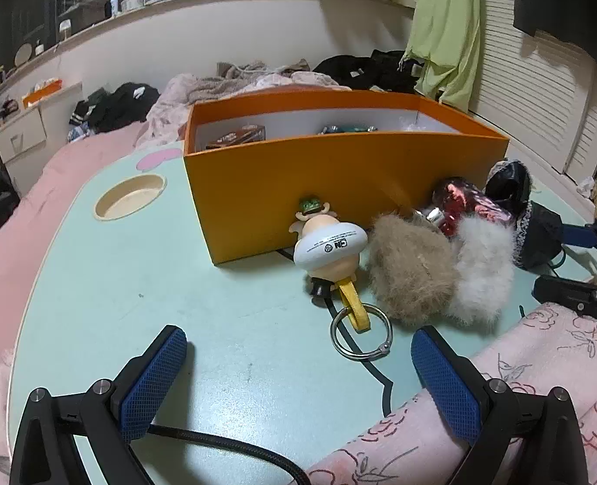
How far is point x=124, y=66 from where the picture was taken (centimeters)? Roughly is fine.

around 92 centimeters

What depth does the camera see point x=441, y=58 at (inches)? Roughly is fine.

around 31 inches

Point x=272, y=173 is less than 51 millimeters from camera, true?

nope

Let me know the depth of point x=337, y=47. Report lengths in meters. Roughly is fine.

around 1.13 meters

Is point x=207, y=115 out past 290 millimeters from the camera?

nope

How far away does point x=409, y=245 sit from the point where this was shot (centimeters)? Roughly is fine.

around 11 centimeters

